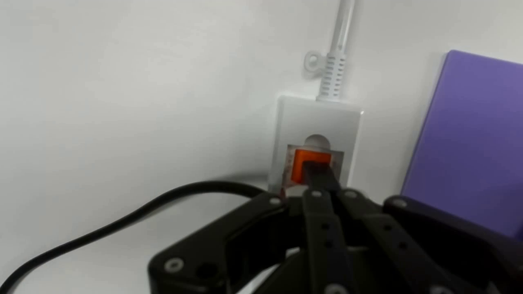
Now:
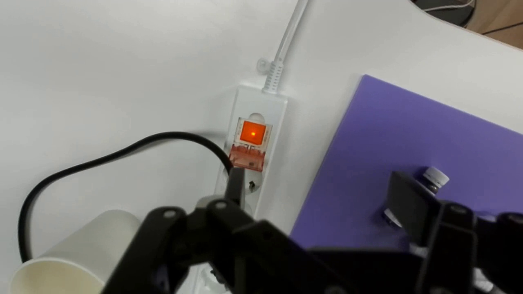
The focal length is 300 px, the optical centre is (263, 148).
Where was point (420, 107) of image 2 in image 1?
out of view
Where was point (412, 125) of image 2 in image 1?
out of view
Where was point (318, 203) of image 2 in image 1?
hidden
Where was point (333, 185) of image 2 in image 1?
hidden
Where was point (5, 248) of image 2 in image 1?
out of view
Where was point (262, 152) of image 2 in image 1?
hidden
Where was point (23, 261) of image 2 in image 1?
out of view
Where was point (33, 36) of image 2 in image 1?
out of view
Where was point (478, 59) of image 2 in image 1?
out of view
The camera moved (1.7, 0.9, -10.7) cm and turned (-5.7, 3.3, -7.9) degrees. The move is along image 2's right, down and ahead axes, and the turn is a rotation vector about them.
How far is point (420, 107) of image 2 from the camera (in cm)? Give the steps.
Same point in image 1: out of view, so can't triangulate
Estimated depth: about 31.5 cm
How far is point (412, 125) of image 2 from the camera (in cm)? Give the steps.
Same point in image 1: out of view, so can't triangulate
Estimated depth: about 32.1 cm
